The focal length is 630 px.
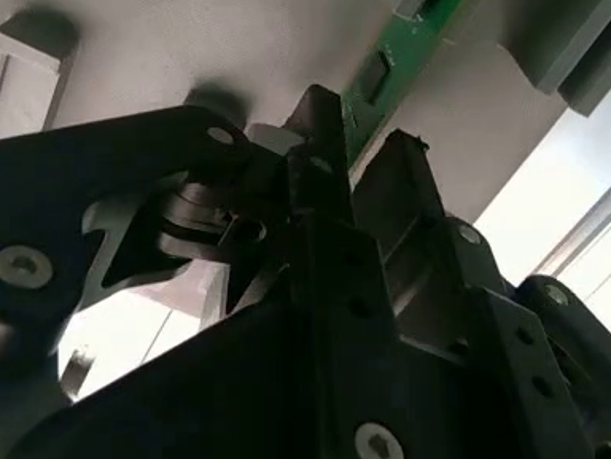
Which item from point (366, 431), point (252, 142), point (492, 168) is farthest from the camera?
point (492, 168)

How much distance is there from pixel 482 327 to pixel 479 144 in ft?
0.285

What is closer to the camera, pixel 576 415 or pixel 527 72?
pixel 576 415

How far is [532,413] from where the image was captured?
80mm

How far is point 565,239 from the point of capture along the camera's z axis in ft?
0.639

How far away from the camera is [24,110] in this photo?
0.522 feet

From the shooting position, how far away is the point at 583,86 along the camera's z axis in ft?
0.442

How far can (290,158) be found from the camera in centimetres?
11.9

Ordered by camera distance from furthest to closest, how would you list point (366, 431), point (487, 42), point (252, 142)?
point (487, 42)
point (252, 142)
point (366, 431)

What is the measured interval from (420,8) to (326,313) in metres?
0.077

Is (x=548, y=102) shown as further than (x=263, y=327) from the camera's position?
Yes

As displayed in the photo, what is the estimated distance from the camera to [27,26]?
15.3cm

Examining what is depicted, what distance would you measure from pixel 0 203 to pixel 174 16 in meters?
0.088

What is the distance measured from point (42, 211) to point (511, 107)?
0.123 meters

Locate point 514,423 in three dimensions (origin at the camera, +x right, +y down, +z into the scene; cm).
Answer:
(2.5, 2.3, 7.8)

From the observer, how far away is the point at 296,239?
9.5 cm

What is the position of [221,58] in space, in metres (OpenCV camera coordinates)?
(-0.021, -0.044, 0.158)

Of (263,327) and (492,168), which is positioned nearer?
(263,327)

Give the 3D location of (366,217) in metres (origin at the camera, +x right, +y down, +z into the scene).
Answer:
(0.014, -0.003, 0.145)

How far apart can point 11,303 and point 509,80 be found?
13.1 centimetres

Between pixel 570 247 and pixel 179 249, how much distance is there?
0.449 ft

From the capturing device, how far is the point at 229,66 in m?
0.159

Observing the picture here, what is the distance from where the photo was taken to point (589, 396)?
106 mm
